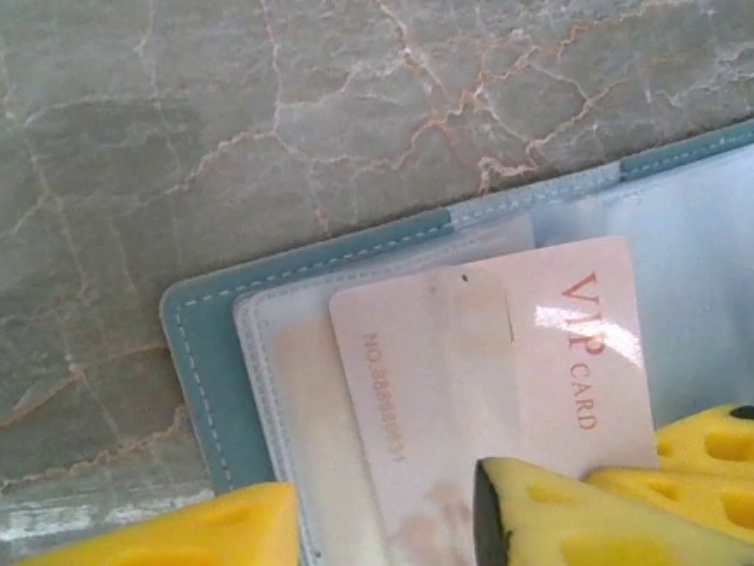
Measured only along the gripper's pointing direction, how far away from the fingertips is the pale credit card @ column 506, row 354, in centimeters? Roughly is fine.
about 4 cm

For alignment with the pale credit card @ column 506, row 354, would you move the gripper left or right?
right

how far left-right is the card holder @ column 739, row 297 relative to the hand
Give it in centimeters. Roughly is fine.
right 9 cm

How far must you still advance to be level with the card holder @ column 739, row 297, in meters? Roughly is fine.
about 0.08 m

